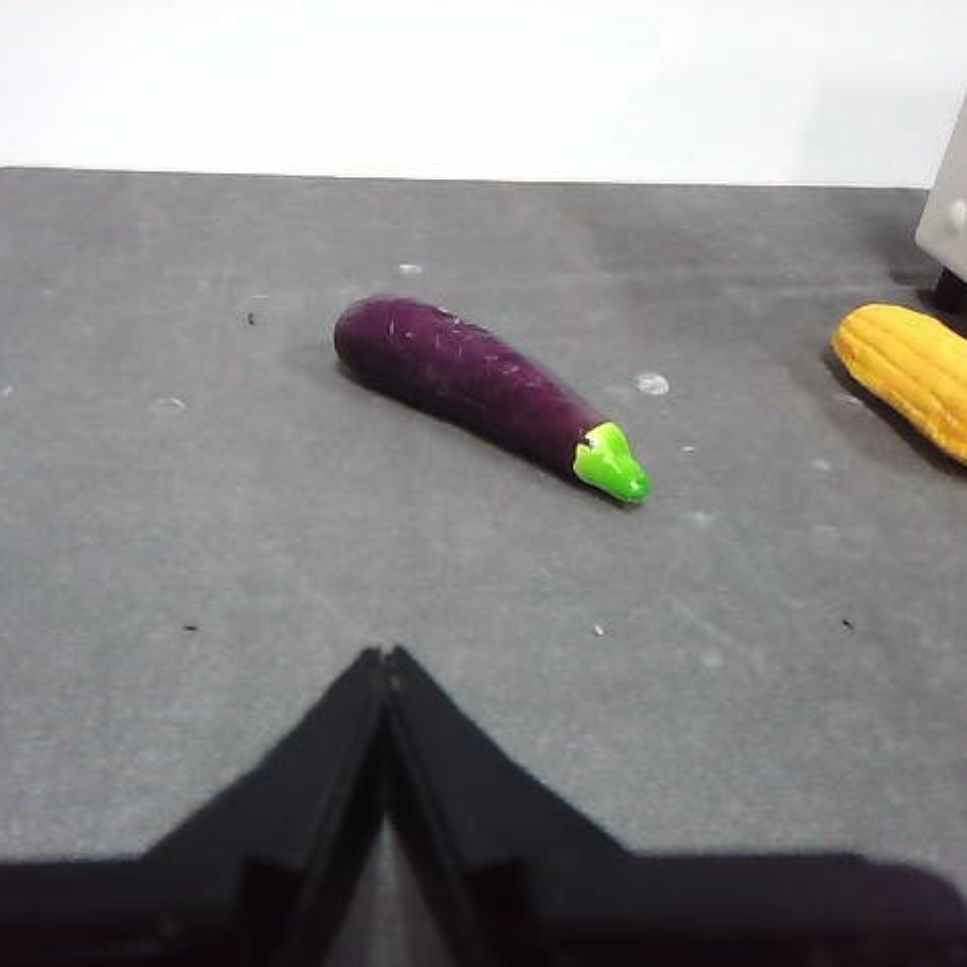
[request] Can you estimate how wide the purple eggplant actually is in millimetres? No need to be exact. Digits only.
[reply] 40
